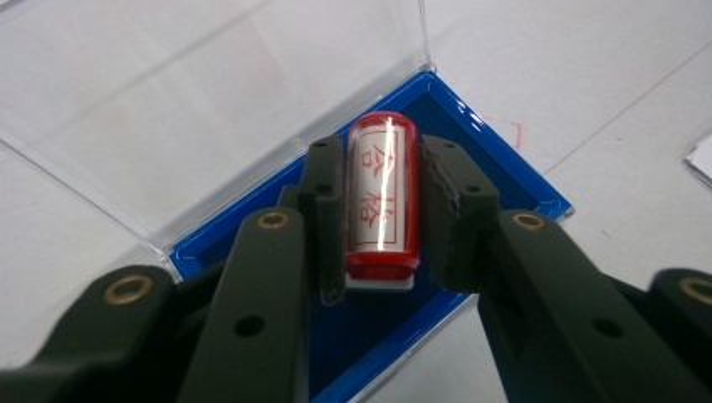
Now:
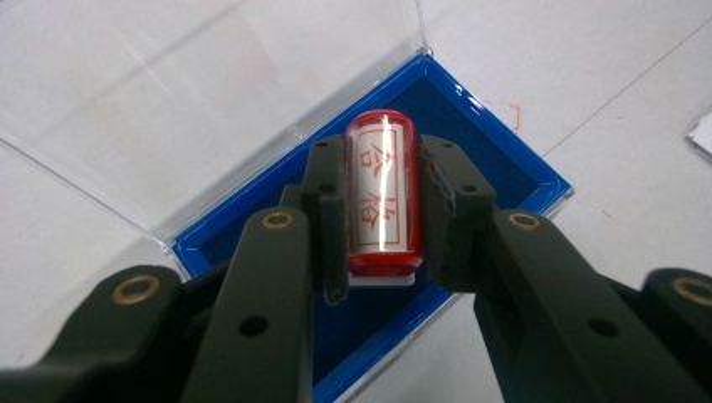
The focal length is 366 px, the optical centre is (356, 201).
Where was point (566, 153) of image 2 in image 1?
[566, 172]
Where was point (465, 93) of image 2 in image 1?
[468, 109]
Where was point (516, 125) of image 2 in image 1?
[517, 143]
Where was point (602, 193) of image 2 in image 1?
[601, 213]
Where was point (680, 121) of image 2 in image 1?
[679, 144]
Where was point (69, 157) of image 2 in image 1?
[70, 161]
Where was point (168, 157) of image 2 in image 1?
[169, 164]
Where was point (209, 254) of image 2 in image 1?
[206, 264]
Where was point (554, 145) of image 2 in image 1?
[555, 164]
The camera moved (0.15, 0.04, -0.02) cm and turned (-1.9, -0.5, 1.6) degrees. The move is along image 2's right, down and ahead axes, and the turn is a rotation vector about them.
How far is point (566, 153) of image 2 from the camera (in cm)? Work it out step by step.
Match in image 1: (566, 172)
Lens distortion: small
Without the rotation = (566, 172) rotated by (1.9, 0.5, -1.6) degrees = (570, 154)
Disparity in x = 570 - 566 = 4 px, too small to triangulate
Depth ≈ 15.9 cm
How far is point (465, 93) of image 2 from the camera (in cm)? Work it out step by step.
Match in image 1: (468, 109)
Lens distortion: small
Without the rotation = (468, 109) rotated by (1.9, 0.5, -1.6) degrees = (470, 93)
Disparity in x = 470 - 465 = 5 px, too small to triangulate
Depth ≈ 15.0 cm
